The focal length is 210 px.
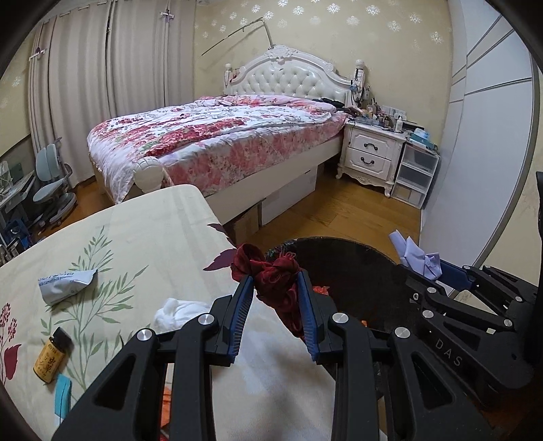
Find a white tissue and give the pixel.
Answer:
(176,312)

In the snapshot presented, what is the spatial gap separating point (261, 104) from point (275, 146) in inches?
35.83

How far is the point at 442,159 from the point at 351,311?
1.719 metres

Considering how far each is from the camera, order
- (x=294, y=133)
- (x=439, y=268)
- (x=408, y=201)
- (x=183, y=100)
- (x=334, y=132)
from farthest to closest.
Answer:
(x=183, y=100)
(x=408, y=201)
(x=334, y=132)
(x=294, y=133)
(x=439, y=268)

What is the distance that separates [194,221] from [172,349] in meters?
0.235

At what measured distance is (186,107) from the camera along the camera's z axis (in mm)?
1829

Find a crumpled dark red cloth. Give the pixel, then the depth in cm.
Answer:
(272,271), 11.4 cm

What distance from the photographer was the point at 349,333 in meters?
0.065

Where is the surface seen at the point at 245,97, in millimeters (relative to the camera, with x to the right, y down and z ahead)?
(-244, -1172, 1603)

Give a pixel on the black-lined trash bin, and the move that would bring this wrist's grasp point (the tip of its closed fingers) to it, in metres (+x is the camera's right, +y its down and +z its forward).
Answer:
[356, 271], offset (0.150, 0.043, 0.214)

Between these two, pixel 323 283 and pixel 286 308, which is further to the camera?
pixel 323 283

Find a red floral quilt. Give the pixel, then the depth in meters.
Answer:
[217, 136], 0.723 meters

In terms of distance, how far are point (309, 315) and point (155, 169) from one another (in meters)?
0.564

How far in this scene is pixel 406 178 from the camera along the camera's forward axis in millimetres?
1491

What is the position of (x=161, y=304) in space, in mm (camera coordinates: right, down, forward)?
(-108, 74, 170)

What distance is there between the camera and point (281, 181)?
1154 mm

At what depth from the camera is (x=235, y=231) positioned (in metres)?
1.030

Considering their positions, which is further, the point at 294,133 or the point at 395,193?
the point at 395,193

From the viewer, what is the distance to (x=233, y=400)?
113 millimetres

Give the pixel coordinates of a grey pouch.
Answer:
(64,283)

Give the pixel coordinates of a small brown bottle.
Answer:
[51, 356]

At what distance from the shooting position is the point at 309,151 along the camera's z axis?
1.265m

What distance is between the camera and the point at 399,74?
129.5 cm
